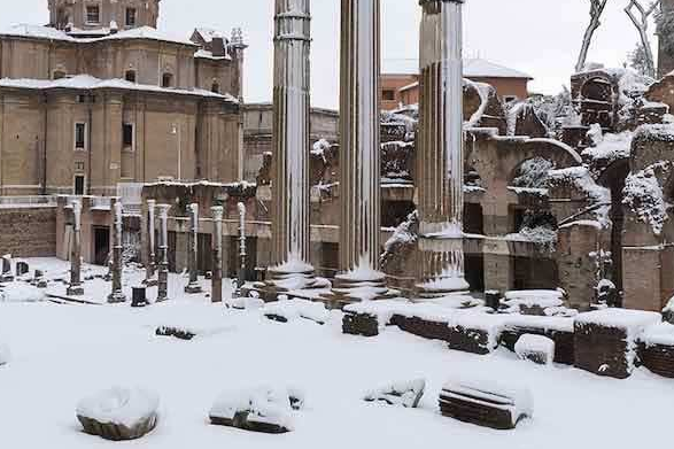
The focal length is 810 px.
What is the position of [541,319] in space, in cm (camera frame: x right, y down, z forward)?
(184, 85, 736)

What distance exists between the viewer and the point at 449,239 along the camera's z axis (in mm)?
12075

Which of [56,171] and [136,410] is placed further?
[56,171]

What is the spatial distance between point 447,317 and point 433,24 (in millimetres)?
5654

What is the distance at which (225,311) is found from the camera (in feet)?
31.1

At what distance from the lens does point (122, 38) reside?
3811cm

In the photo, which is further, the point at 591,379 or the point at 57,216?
the point at 57,216

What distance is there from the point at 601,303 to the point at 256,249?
14212 mm

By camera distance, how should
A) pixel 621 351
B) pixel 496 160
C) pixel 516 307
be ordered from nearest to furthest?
pixel 621 351 → pixel 516 307 → pixel 496 160

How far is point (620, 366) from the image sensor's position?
6.48 meters

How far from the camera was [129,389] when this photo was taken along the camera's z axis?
5421 mm

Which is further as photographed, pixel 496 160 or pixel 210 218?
pixel 210 218

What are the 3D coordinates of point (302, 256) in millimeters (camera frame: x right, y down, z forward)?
(-585, 535, 13984)

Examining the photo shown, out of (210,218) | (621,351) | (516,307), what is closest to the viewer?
(621,351)

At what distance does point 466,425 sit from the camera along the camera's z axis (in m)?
5.45

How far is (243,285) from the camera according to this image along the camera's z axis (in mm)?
24126

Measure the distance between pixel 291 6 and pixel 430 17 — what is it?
2701 millimetres

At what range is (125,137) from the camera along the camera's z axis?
125ft

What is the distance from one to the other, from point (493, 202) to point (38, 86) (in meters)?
23.9

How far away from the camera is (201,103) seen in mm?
40447

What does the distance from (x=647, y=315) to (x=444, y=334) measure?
185 centimetres

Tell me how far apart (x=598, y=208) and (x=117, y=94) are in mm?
24999

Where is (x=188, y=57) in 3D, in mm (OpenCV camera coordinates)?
(-7320, -8238, 39873)
